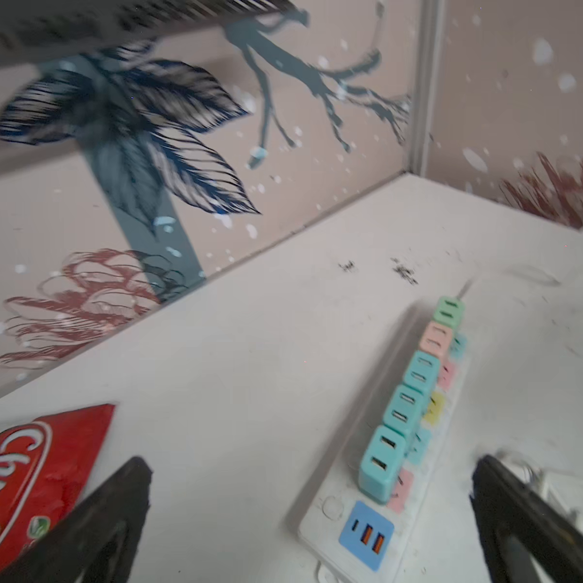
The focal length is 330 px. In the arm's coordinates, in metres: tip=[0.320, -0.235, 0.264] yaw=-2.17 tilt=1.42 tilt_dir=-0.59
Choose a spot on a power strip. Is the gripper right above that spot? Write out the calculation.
Power strip: pixel (344, 523)
Going straight down, the gripper lands: below the picture
Gap right in the picture ≈ 0.016 m
Gap up in the picture ≈ 0.064 m
Picture right, in the arm's axes = (cos(yaw), sin(yaw)) = (cos(-2.17), sin(-2.17)) = (-0.564, -0.826)
Picture up, in the arm's axes = (-sin(yaw), cos(yaw)) = (0.826, -0.564)
Move = gap right × picture right + gap up × picture up = 0.016 × (-0.564, -0.826) + 0.064 × (0.826, -0.564) = (0.044, -0.049) m
Goal = tip + move = (0.320, -0.235) + (0.044, -0.049) = (0.364, -0.284) m
Distance to move = √(0.044² + (-0.049)²) = 0.066 m
Lined up (within 0.02 m)? 0.066 ≥ 0.02, so no
